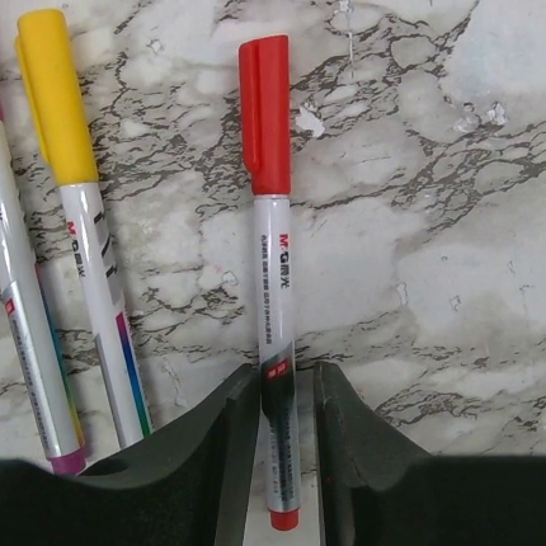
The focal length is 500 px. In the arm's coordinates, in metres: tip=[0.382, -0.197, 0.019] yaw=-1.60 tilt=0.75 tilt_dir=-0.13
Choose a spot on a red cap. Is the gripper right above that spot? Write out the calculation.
Red cap: at (263, 57)
Going straight down, the gripper lands at: (285, 373)
Gap right in the picture ≈ -0.006 m
Gap up in the picture ≈ 0.086 m
Picture right, in the arm's axes = (cos(yaw), sin(yaw)) = (cos(-1.60), sin(-1.60)) = (-0.029, -1.000)
Picture up, in the arm's axes = (-sin(yaw), cos(yaw)) = (1.000, -0.029)
Move = gap right × picture right + gap up × picture up = -0.006 × (-0.029, -1.000) + 0.086 × (1.000, -0.029) = (0.086, 0.004) m
New position = tip + move = (0.382, -0.197) + (0.086, 0.004) = (0.468, -0.193) m
Distance to move = √(0.086² + 0.004²) = 0.086 m
Lined up (within 0.02 m)? 0.086 ≥ 0.02, so no
